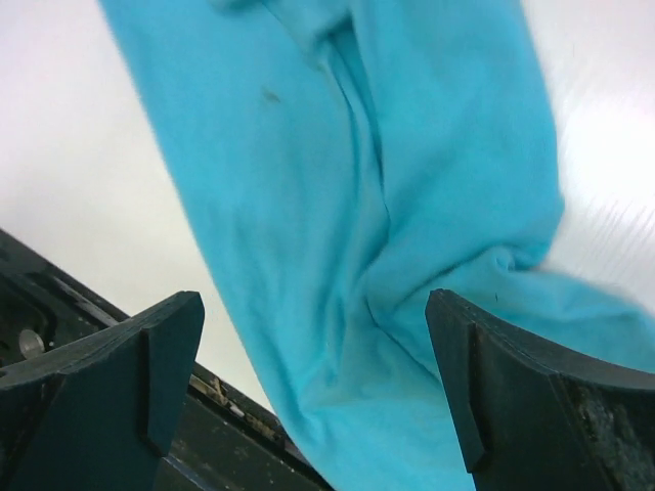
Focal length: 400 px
**Question:** How far are you from the cloth seen at (358, 147)? Measure from the fingertips.
(1) 66.6 cm (2) 9.2 cm (3) 17.8 cm (4) 34.5 cm
**Answer:** 2

